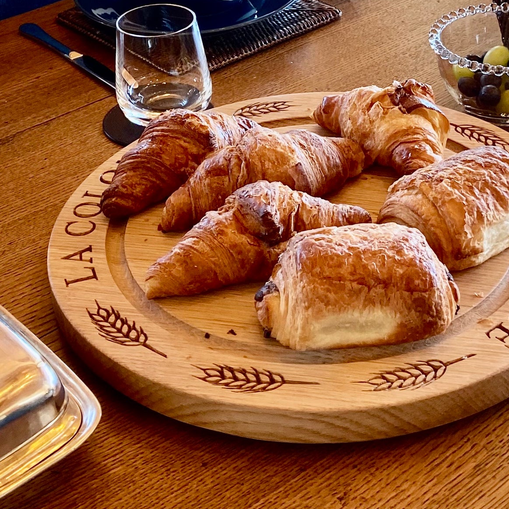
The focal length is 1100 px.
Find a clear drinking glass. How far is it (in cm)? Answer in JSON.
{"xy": [159, 62], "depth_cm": 97.1}
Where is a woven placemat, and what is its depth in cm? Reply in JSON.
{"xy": [231, 38], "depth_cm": 113.4}
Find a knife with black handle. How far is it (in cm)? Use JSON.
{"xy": [96, 71], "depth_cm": 107.6}
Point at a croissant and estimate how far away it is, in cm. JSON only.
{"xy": [242, 240], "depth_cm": 80.2}
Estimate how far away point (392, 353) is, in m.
0.762
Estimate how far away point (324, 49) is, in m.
1.129
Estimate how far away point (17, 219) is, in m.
0.914
